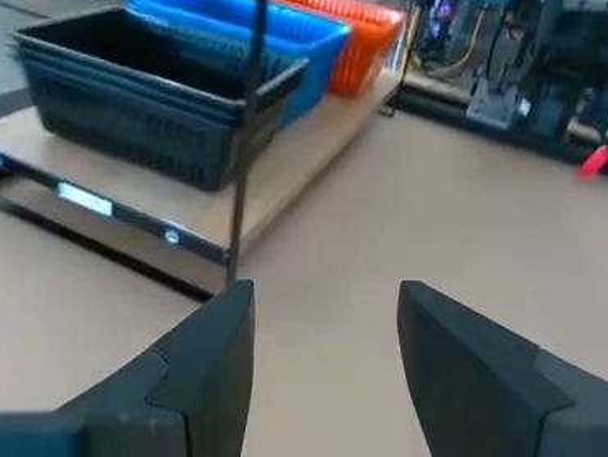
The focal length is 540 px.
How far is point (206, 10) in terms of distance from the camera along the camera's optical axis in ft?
1.690

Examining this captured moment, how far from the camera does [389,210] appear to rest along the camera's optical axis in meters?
0.460

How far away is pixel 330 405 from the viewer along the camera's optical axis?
27.6 centimetres

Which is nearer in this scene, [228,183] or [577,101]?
[228,183]

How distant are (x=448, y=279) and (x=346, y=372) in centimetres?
13.0

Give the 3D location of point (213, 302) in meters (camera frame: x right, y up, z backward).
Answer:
(-0.016, -0.013, -0.093)

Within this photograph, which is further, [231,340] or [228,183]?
[228,183]

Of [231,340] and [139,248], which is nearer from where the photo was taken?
[231,340]

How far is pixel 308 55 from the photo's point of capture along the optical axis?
1.363 ft

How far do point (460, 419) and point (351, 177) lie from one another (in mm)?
427

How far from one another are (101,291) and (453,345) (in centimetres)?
26.8

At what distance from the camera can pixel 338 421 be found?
268 millimetres

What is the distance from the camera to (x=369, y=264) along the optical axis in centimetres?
38.6

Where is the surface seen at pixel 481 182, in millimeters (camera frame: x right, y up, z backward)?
(180, 47, -550)

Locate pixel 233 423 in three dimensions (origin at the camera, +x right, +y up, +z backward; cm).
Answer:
(-1.1, -3.0, -8.2)

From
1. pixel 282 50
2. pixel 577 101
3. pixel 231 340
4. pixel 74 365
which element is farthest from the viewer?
pixel 577 101

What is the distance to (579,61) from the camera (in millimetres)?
575

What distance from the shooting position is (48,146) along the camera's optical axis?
1.108 ft

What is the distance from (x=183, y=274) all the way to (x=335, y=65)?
0.875ft

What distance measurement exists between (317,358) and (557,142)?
471 mm

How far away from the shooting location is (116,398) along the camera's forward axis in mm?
60

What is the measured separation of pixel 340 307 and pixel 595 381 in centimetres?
27.6

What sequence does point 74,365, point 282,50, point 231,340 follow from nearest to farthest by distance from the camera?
point 231,340, point 74,365, point 282,50
